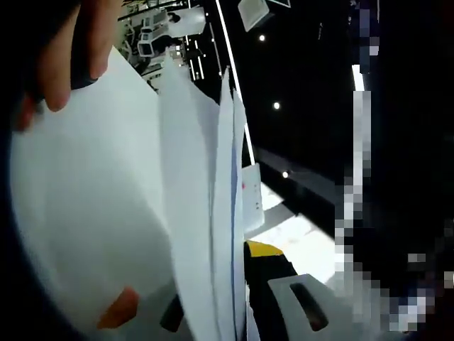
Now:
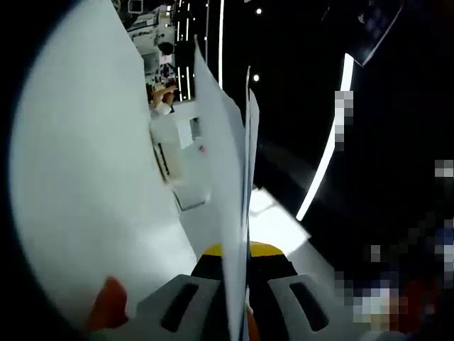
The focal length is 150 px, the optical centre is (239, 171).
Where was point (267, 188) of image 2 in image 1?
[304, 213]
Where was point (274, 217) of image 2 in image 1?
[314, 240]
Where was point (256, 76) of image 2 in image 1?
[276, 104]
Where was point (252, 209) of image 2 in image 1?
[292, 236]
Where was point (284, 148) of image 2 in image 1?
[316, 171]
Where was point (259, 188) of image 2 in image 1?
[297, 215]
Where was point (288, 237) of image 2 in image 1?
[329, 259]
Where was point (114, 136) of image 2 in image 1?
[157, 187]
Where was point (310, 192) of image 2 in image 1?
[347, 210]
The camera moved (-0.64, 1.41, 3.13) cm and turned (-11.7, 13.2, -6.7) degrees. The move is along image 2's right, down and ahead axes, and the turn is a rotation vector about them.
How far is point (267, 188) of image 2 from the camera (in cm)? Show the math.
Same point in image 1: (304, 213)
Lens distortion: too large to triangulate
Depth: about 394.4 cm
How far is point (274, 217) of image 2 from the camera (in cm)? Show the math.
Same point in image 1: (314, 240)
Lens distortion: too large to triangulate
Depth: about 320.9 cm
